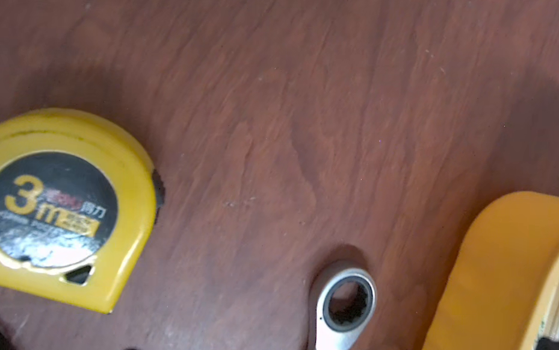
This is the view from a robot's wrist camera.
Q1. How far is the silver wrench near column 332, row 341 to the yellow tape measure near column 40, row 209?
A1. about 12.9 centimetres

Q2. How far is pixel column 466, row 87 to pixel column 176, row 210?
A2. about 15.1 centimetres

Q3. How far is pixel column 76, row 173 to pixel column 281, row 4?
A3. about 9.5 centimetres

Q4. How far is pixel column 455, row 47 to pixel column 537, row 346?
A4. about 14.5 centimetres

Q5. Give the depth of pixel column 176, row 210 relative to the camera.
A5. about 17.6 centimetres

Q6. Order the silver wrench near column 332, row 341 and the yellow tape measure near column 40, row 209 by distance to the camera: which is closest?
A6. the yellow tape measure

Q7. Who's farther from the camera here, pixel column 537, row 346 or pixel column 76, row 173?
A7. pixel column 76, row 173

